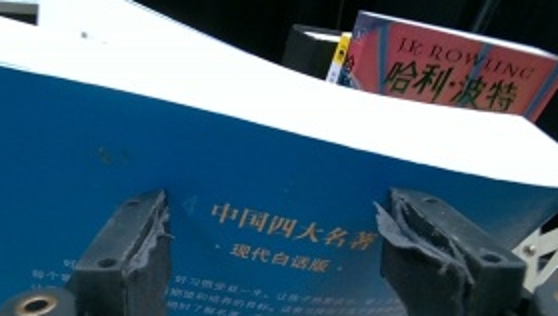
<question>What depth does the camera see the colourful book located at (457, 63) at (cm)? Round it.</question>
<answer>I'd estimate 33 cm.</answer>
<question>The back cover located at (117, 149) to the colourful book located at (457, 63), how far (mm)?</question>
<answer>Somewhere around 290 mm.</answer>
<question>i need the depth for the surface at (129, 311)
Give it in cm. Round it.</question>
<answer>Its depth is about 6 cm.</answer>
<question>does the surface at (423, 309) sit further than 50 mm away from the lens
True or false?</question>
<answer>true</answer>
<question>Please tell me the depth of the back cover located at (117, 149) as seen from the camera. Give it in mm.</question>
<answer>99 mm, roughly.</answer>
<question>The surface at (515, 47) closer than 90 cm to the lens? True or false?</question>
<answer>true</answer>
